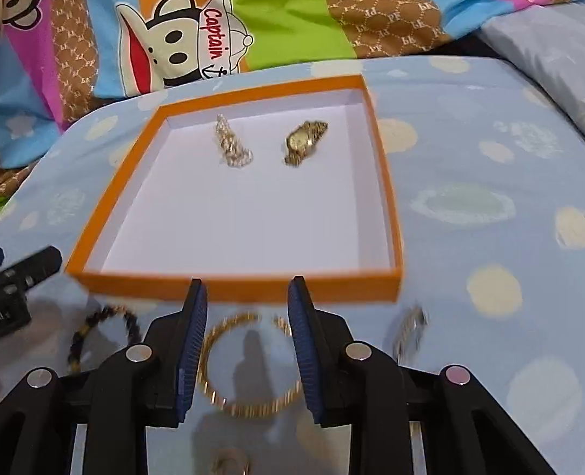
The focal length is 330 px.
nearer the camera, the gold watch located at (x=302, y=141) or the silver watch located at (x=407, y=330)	the silver watch
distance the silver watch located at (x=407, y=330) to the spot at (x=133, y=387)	13.2cm
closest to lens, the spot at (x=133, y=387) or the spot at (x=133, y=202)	the spot at (x=133, y=387)
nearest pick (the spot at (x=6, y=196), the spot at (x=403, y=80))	the spot at (x=403, y=80)
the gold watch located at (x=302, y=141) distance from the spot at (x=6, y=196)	59.0cm
